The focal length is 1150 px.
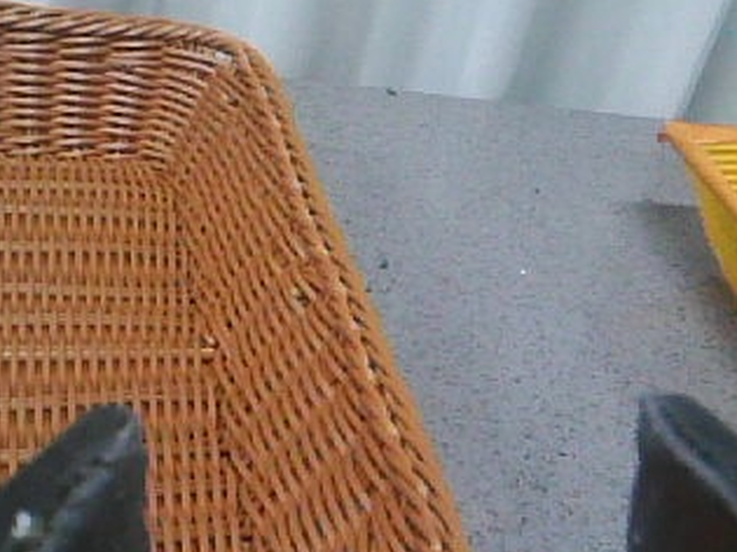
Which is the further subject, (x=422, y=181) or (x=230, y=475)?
(x=422, y=181)

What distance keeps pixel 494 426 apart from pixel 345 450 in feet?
0.389

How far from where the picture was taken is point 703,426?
0.345ft

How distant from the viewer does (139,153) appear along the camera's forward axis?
0.512 meters

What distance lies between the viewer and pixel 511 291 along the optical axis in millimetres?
523

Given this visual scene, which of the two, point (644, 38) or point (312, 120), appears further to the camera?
point (644, 38)

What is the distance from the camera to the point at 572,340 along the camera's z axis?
0.503 metres

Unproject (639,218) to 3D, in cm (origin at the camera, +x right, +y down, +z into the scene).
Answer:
(14.5, -3.1, 61.4)

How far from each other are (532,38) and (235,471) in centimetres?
42.8

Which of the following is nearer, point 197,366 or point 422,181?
point 197,366

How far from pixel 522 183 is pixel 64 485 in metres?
0.539

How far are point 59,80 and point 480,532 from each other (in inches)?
10.17

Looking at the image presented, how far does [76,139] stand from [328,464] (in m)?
0.230

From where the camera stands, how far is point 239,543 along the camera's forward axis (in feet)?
1.153

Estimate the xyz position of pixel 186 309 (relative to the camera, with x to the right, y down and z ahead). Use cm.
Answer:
(-6.8, 1.3, 43.3)

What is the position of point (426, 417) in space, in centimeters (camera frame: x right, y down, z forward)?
(2.2, 5.3, 43.5)

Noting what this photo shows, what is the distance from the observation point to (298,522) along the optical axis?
340 mm

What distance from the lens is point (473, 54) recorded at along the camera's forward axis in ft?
2.344

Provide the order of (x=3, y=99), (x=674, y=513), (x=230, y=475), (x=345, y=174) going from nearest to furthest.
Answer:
(x=674, y=513) < (x=230, y=475) < (x=3, y=99) < (x=345, y=174)

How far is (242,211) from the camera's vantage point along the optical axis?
0.443m

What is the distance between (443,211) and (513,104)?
160mm

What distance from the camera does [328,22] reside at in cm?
68.3

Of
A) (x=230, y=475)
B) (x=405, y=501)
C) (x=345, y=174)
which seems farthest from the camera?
(x=345, y=174)
